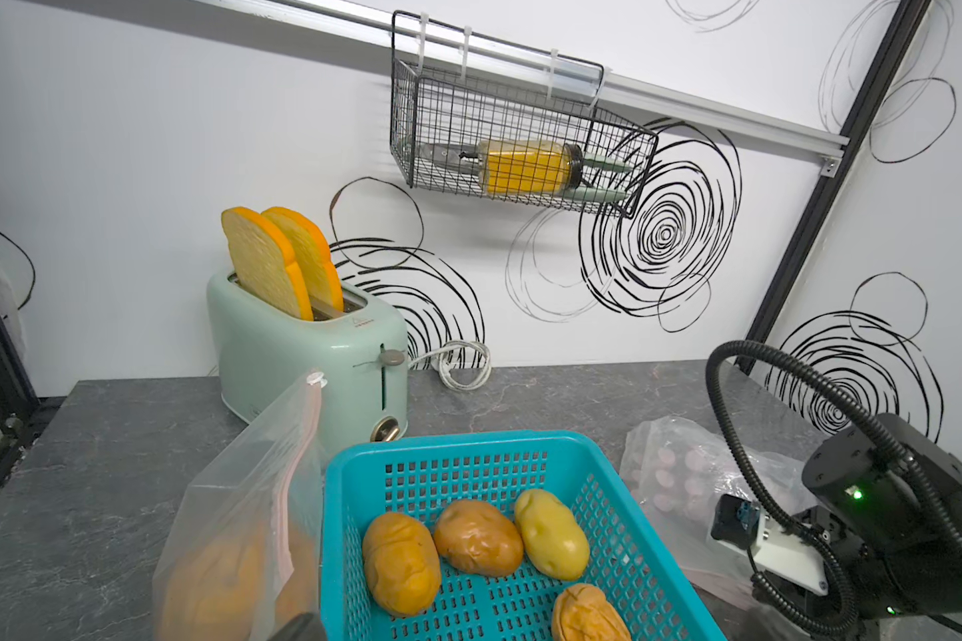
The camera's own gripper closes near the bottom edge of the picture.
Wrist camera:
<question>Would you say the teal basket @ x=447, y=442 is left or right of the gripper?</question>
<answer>Left.</answer>
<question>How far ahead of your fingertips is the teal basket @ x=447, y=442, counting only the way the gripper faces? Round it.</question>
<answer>Close to 0.30 meters.</answer>
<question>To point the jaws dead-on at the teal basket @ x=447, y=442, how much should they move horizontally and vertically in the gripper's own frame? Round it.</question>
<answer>It's 0.08 meters left and 0.15 meters down in the gripper's frame.</answer>
